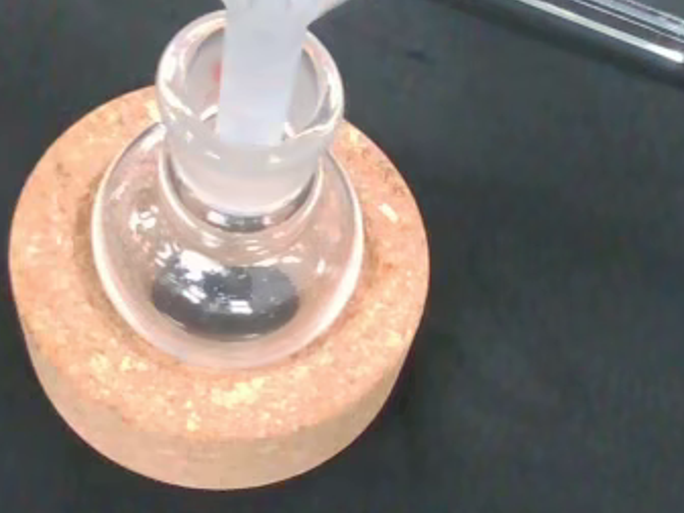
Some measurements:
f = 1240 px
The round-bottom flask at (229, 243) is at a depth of 22.1cm.
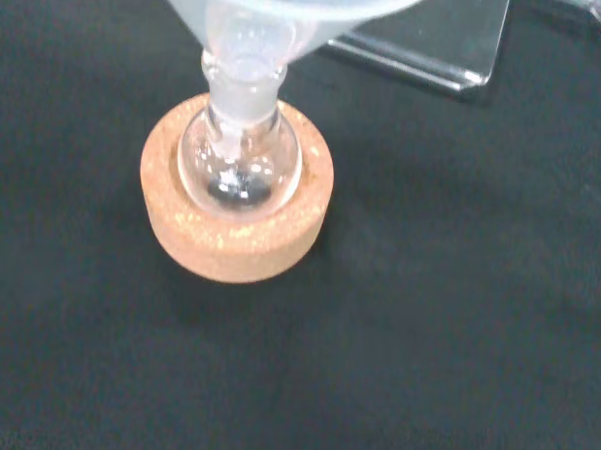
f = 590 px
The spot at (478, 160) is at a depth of 29.5cm.
